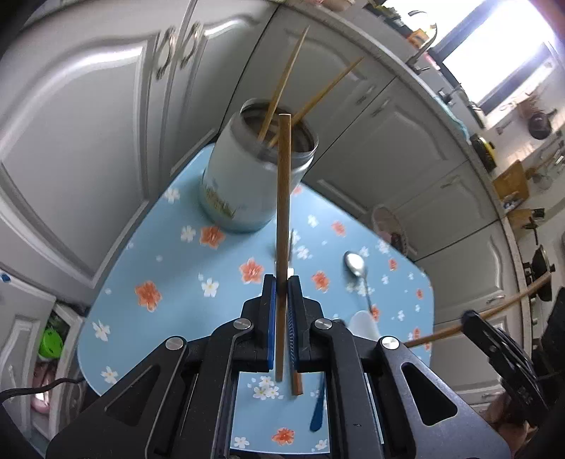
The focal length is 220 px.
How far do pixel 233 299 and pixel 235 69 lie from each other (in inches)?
28.61

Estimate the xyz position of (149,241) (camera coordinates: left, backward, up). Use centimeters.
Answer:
(14.3, -21.0, -1.2)

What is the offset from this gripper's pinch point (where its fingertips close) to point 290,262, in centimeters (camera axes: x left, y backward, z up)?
(-1.5, -15.1, -0.6)

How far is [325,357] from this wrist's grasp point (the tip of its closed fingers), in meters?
0.067

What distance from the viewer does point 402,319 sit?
33.9 cm

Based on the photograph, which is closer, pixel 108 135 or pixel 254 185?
pixel 254 185

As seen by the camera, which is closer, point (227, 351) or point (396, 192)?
point (227, 351)

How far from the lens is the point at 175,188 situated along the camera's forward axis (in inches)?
9.88

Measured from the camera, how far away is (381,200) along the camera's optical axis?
0.963 metres

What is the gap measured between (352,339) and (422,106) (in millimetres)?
827

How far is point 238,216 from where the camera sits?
0.232 m

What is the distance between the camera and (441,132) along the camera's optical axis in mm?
586

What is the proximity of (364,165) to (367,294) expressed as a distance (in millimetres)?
687

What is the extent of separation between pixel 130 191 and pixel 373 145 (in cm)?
84.4

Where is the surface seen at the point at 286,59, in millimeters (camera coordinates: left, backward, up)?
(-26, -585, 595)

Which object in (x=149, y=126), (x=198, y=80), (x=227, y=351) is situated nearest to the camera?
(x=227, y=351)

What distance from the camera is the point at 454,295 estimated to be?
83.8 cm

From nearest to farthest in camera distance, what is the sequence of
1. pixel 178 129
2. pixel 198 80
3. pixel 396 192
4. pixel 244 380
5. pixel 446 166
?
pixel 244 380 → pixel 198 80 → pixel 178 129 → pixel 446 166 → pixel 396 192

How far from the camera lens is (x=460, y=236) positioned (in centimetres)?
92.4

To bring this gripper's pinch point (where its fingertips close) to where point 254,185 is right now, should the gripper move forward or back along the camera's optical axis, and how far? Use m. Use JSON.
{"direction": "forward", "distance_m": 0.064}

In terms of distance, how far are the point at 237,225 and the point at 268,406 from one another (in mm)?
216

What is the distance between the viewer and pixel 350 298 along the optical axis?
0.303m

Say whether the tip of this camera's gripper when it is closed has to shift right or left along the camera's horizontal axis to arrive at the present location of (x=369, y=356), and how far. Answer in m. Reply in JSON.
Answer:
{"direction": "right", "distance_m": 0.032}

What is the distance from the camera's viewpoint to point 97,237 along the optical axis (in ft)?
1.208

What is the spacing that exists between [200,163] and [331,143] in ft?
2.228

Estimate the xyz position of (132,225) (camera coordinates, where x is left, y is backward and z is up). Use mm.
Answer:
(443, -552, 16)

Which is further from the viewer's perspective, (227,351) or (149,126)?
(149,126)
